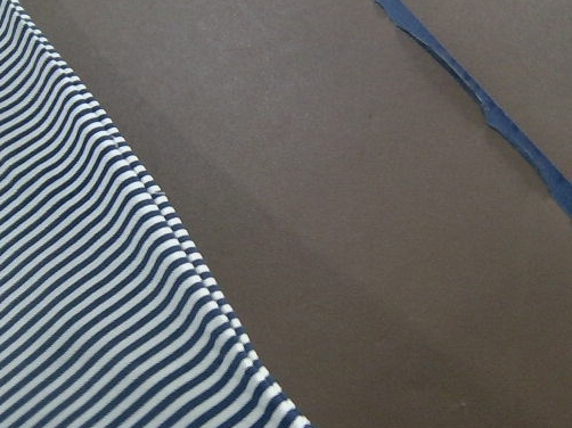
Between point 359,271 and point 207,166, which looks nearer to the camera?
point 359,271

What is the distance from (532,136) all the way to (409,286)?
86 millimetres

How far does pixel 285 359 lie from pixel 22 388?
0.331 feet

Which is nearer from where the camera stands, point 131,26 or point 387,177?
point 387,177

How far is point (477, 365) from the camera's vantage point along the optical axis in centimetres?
20.3

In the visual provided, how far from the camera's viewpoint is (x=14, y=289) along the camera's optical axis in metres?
0.219

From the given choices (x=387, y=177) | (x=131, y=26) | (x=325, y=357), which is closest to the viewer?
(x=325, y=357)

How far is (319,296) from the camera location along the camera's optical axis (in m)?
0.219

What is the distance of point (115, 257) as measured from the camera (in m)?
0.208

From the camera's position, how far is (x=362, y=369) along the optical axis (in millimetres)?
208

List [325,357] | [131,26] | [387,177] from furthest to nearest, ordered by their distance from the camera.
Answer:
[131,26], [387,177], [325,357]

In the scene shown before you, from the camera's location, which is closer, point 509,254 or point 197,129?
point 509,254

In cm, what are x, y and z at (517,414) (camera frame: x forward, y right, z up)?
(19.6, 8.8, -7.6)

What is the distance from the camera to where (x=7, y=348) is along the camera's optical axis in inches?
8.18

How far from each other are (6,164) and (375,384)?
19.0cm

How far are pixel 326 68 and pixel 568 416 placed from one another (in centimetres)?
17.8

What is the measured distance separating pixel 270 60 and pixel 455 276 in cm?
13.2

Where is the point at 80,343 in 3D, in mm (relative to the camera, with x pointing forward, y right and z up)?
(197, -77, -49)

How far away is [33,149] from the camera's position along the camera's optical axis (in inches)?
9.52

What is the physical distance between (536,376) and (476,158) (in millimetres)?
92

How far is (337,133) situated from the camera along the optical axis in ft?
0.788

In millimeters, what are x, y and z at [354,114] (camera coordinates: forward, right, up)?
(242, 32, 46)

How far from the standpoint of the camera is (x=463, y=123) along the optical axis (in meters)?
0.234
